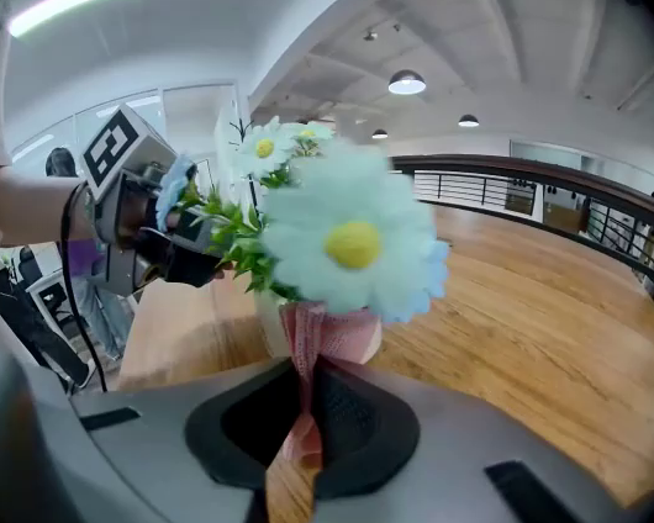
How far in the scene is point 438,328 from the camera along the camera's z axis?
175mm

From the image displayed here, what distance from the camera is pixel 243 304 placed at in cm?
23.3

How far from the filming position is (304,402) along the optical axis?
93mm

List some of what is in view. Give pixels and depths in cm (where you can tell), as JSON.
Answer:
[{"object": "pink cloth", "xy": [306, 357], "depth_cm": 9.2}, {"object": "pot", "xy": [272, 327]}, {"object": "big daisy", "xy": [352, 247]}, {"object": "railing", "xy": [554, 205]}]

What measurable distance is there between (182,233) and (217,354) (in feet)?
0.402

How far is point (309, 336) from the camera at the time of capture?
0.303ft

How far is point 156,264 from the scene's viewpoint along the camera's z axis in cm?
12.3

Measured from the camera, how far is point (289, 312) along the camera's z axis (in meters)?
0.096

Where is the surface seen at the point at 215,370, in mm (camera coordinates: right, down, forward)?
(-101, 101, 139)

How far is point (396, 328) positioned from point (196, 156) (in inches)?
191.82

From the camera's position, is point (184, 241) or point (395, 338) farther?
point (395, 338)

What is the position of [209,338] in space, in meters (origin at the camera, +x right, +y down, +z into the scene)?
(-0.130, 0.086, 0.175)

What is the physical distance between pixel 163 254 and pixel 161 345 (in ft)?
0.407

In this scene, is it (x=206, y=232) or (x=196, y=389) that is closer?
(x=196, y=389)

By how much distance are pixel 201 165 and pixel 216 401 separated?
4.837 metres

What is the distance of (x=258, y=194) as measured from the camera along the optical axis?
2187 mm

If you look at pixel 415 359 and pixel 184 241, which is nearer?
pixel 184 241

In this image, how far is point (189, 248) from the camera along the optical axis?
0.385ft
